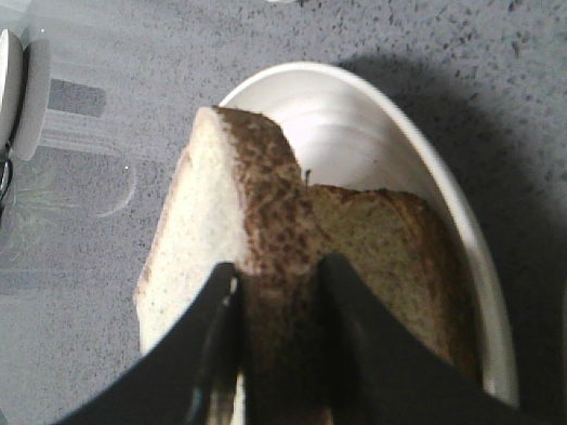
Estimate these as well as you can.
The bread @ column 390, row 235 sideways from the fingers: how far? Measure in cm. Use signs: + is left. -2.9
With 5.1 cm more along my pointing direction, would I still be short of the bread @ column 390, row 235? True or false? false
